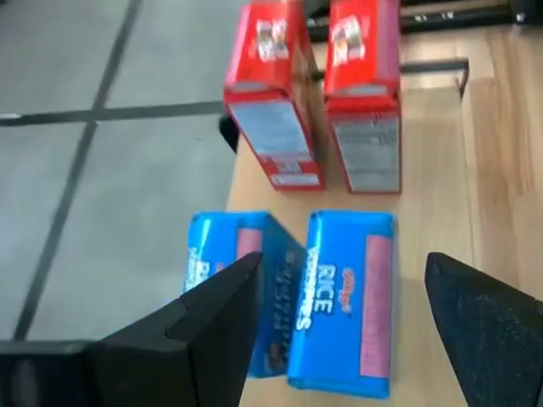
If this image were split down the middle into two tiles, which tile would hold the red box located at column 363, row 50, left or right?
Right
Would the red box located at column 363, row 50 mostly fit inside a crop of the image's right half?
Yes
